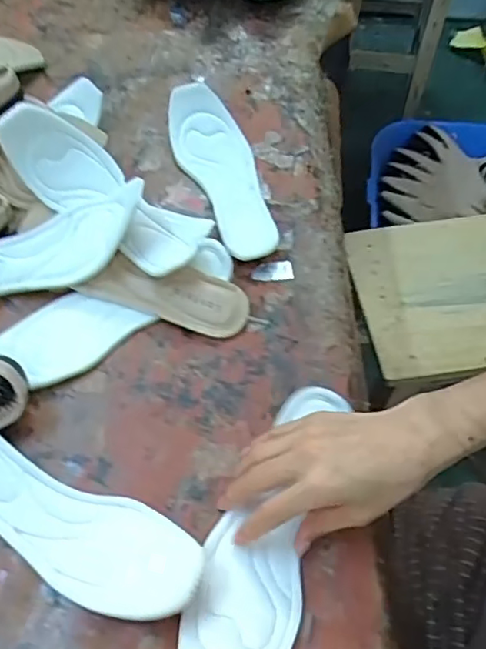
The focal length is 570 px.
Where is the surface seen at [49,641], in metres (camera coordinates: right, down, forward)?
(-0.135, 0.220, 0.389)

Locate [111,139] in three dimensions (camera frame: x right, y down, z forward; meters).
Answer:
(-0.151, -0.211, 0.648)

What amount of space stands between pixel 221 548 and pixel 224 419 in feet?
0.343

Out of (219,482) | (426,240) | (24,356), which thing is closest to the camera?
(219,482)

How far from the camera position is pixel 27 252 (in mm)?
537

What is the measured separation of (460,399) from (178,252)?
10.63 inches

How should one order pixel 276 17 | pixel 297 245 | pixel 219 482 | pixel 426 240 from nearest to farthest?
pixel 219 482 < pixel 297 245 < pixel 276 17 < pixel 426 240

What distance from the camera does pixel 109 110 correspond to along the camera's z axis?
26.75 inches

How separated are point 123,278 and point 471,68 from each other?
1544 mm

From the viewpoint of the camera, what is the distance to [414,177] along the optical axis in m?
1.365

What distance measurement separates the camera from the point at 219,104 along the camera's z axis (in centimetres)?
65.1

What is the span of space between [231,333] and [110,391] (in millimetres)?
119

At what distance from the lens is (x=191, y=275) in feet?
1.708

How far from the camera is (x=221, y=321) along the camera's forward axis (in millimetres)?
517

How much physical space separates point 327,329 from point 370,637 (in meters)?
0.245

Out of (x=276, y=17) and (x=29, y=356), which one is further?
(x=276, y=17)

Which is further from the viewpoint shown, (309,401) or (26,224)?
(26,224)

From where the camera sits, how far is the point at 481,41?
5.790 feet

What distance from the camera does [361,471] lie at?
37.8cm

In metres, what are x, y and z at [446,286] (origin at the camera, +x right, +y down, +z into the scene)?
(0.276, -0.052, 0.796)

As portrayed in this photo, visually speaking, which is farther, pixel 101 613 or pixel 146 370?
pixel 146 370

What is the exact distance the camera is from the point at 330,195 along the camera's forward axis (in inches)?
23.94

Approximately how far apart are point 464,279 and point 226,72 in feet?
1.376
